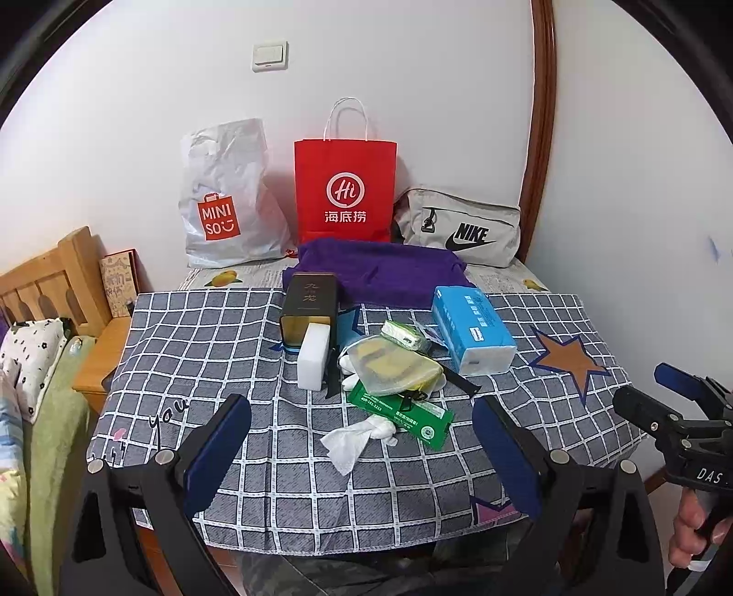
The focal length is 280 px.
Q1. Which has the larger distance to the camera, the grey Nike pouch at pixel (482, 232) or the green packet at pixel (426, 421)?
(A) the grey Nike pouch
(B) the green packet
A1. A

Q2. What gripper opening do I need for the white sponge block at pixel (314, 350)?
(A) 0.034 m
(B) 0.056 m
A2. A

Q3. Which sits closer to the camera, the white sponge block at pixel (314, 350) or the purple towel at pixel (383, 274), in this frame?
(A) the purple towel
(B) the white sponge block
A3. B

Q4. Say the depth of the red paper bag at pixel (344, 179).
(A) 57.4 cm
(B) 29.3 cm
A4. A

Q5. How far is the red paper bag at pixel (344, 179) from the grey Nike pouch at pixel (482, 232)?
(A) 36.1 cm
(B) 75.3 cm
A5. A

